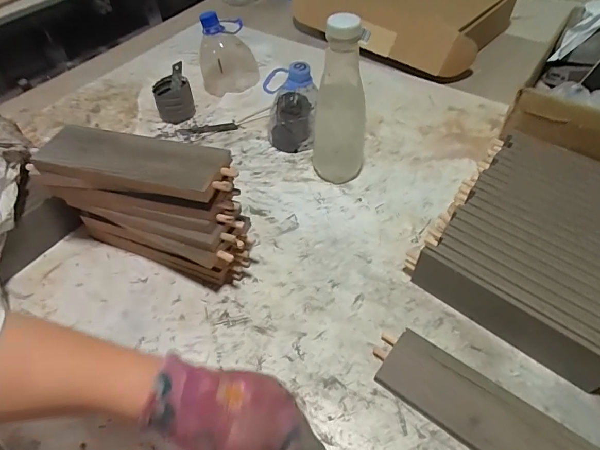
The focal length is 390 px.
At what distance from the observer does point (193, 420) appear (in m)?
0.265

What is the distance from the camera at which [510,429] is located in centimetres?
35.2

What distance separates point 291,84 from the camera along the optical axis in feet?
1.885

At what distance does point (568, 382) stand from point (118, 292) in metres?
0.514

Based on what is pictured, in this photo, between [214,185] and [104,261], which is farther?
[104,261]

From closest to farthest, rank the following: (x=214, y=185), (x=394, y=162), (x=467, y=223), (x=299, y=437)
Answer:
(x=299, y=437), (x=214, y=185), (x=467, y=223), (x=394, y=162)

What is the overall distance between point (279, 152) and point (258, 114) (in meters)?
0.100

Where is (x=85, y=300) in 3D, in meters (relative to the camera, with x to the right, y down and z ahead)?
(-0.265, 0.094, 0.484)

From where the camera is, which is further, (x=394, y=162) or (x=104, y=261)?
(x=394, y=162)

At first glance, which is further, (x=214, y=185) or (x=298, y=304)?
(x=298, y=304)

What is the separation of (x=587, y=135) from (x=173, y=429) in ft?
1.864

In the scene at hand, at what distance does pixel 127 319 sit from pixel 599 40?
0.765 metres

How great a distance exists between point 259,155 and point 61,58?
192.8 cm

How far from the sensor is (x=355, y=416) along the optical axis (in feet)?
1.259

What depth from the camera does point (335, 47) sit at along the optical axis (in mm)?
442

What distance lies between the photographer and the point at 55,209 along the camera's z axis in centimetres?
53.5

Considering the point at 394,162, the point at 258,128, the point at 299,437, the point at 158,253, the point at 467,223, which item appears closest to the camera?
the point at 299,437

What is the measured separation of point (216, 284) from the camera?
488 millimetres

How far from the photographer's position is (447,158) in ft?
2.023

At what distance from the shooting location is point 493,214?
0.455m

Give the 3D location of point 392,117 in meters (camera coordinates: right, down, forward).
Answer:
(0.157, -0.183, 0.669)

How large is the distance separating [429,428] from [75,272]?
1.512 feet

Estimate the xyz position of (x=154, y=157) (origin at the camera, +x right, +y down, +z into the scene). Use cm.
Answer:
(-15.5, -7.2, 41.9)
